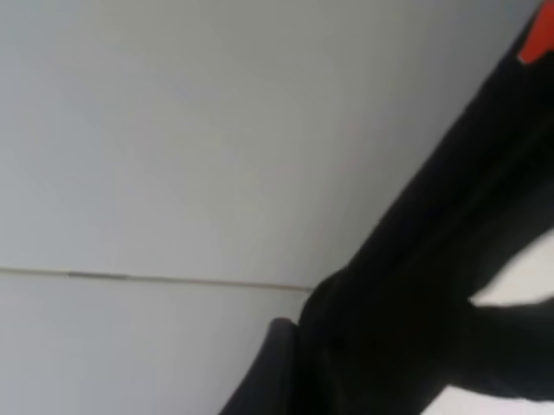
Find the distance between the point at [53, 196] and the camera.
Close to 358 millimeters.

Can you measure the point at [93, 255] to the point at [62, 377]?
Approximately 120 millimeters.

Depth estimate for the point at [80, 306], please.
Roughly 413 millimeters.

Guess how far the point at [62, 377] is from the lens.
That's 439 millimeters.

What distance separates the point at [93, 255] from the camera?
I'd estimate 396 millimeters.

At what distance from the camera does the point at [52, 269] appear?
The depth is 386 millimeters.

